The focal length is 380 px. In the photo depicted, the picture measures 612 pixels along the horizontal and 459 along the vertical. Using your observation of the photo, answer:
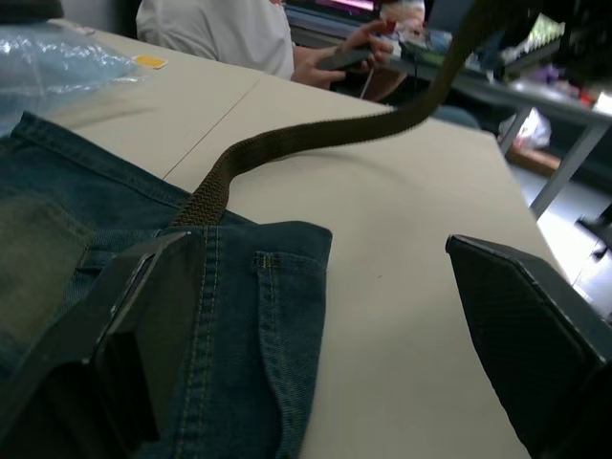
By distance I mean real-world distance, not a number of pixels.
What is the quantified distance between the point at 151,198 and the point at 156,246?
24.2cm

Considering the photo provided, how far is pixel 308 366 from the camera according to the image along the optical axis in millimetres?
197

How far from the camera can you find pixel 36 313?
0.641 feet

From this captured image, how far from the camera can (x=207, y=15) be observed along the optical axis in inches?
31.20

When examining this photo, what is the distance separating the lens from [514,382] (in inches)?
2.83

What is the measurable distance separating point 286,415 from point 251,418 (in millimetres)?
16

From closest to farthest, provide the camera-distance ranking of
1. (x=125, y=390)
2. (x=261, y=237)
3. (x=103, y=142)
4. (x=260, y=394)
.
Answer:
(x=125, y=390)
(x=260, y=394)
(x=261, y=237)
(x=103, y=142)

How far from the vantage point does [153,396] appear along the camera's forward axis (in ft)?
0.22

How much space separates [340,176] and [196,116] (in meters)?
0.19

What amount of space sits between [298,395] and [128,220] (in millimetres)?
176

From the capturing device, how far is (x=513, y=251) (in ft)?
0.27

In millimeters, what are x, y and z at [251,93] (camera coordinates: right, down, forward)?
(-78, -196, 554)

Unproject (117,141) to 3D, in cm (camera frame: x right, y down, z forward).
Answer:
(-18.6, -8.5, 37.2)

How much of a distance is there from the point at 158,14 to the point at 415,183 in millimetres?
678

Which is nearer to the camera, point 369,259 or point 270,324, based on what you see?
point 270,324

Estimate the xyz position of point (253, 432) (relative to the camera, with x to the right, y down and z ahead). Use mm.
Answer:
(-23, 91, 166)

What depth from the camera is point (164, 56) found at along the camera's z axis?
0.61 metres

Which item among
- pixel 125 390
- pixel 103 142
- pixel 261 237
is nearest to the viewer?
pixel 125 390

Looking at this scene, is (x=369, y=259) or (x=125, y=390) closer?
(x=125, y=390)

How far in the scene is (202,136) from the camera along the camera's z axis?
1.350 ft

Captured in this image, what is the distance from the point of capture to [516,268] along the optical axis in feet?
0.24

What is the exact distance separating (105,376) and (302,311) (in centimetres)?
17.3

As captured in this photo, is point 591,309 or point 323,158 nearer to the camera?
point 591,309
